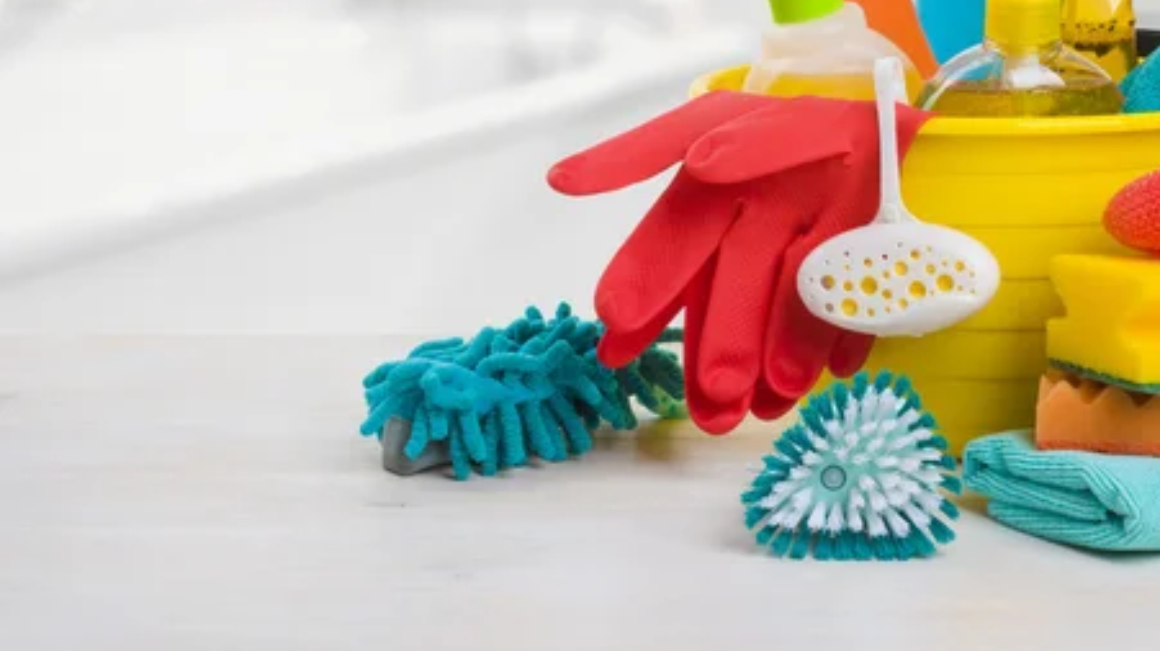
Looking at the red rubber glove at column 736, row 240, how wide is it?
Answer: 0.16 metres
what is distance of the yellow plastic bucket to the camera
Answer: 1.54 metres
